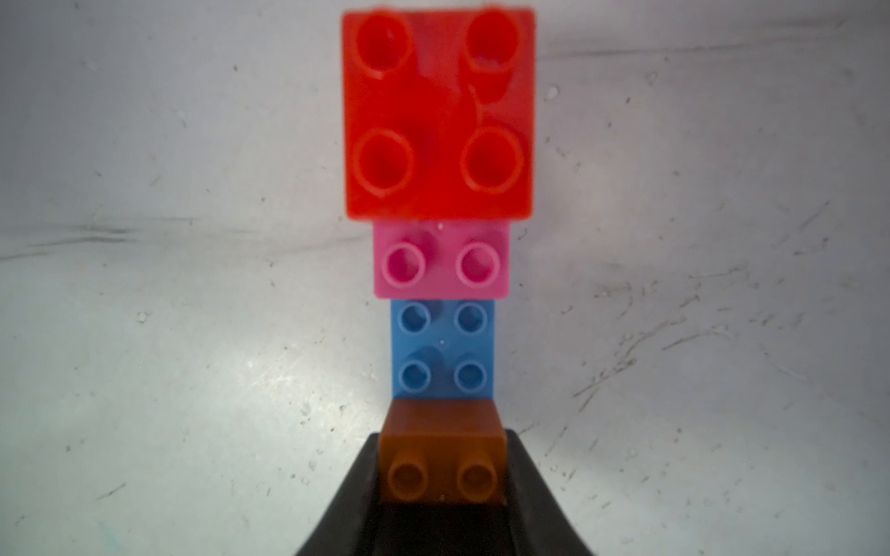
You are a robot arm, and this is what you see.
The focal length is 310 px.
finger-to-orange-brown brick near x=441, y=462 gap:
1.9 cm
